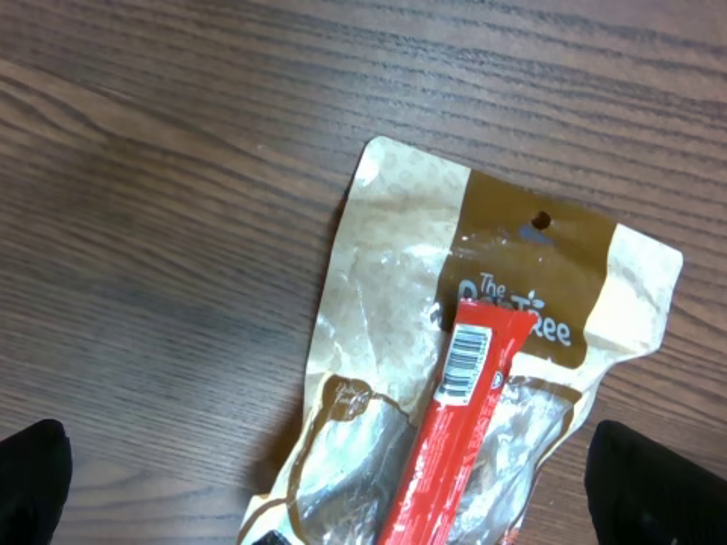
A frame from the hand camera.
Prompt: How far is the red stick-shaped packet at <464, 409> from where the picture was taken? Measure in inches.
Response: 8 inches

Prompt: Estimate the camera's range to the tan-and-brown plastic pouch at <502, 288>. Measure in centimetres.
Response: 20 centimetres

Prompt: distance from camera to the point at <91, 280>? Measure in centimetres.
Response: 20 centimetres

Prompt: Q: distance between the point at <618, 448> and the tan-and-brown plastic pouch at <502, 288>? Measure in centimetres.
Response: 12 centimetres

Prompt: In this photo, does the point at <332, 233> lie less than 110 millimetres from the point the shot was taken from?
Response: no

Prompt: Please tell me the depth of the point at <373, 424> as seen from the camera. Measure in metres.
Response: 0.22 metres

